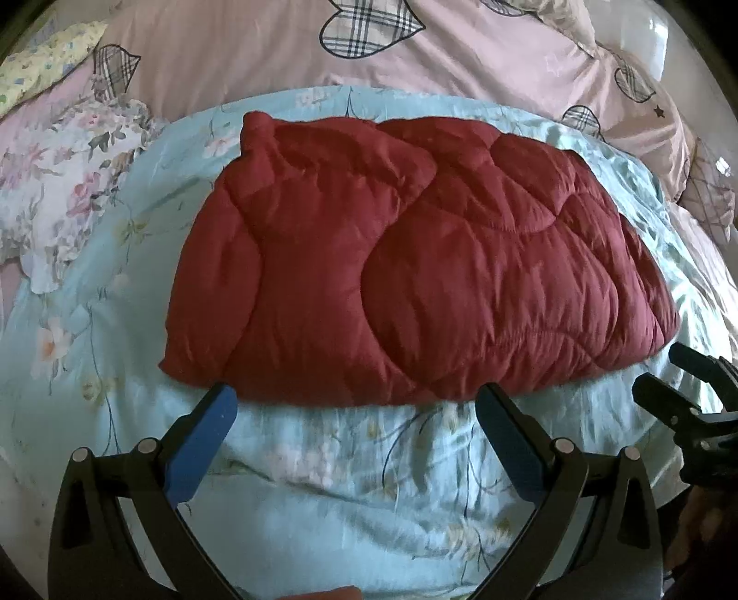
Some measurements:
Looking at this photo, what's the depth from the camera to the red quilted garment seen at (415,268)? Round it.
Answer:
16 centimeters
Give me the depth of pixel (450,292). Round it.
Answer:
15 centimeters
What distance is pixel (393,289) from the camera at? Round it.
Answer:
16 centimeters
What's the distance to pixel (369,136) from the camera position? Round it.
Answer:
23 centimeters
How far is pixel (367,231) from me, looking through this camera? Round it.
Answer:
18 centimeters
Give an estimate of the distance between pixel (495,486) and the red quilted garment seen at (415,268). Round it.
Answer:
19 centimeters
